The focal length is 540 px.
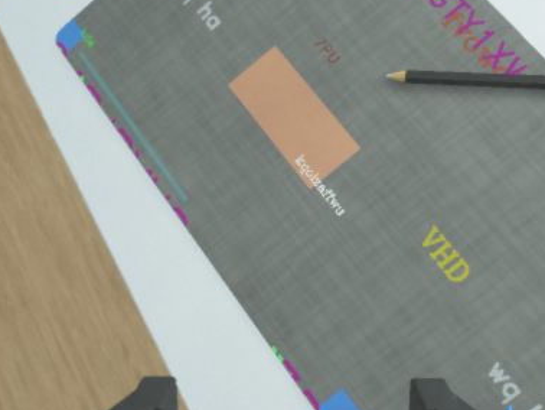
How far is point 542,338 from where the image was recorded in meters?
0.258

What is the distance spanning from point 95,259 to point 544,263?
123.2 cm

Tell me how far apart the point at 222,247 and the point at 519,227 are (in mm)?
156

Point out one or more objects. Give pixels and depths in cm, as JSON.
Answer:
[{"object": "pencil", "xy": [499, 80], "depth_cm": 27.2}]

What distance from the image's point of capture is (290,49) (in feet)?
1.005

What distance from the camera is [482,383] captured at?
0.262 metres

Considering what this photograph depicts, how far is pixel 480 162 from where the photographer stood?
0.275m

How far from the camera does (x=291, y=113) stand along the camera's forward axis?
0.301 m

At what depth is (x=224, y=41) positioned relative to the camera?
316mm

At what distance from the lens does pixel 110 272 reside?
52.51 inches

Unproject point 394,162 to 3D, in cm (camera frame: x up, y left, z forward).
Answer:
(2.3, -6.5, 28.5)

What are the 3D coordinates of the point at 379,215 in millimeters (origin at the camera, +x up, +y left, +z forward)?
(-6, -57, 283)

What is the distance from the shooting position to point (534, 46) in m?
0.277

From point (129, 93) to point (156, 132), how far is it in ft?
0.102
